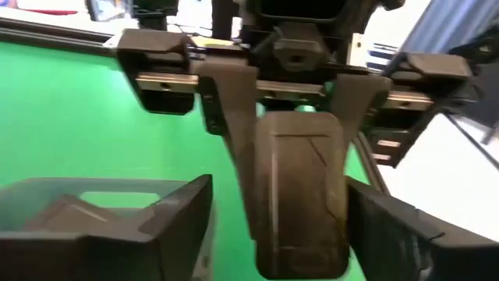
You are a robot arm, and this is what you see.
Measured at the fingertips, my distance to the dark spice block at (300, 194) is 0.9 inches.
